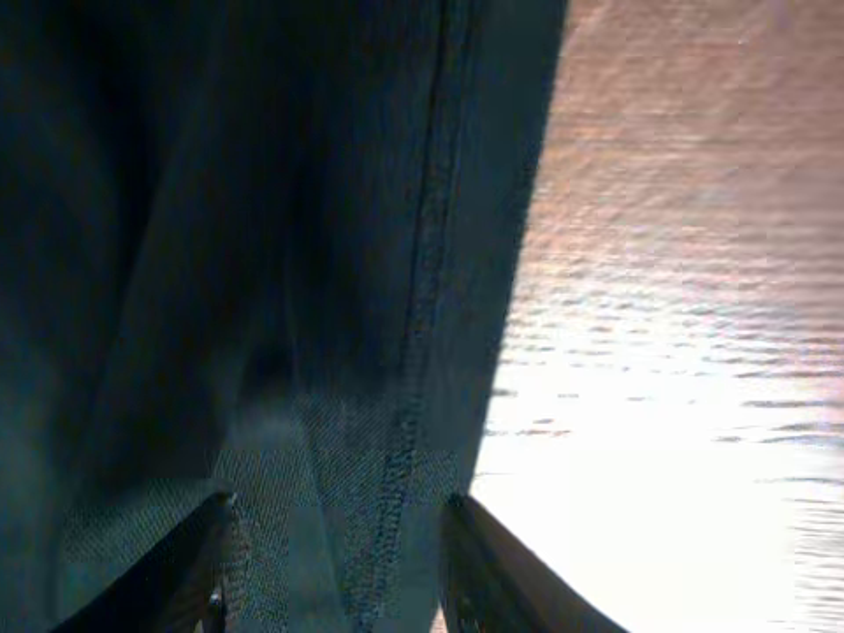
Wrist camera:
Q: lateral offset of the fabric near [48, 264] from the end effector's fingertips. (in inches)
Left 2.3 in
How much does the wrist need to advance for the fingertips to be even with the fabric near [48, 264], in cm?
About 3.7 cm
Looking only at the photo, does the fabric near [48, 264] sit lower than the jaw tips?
No
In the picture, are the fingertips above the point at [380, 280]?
No
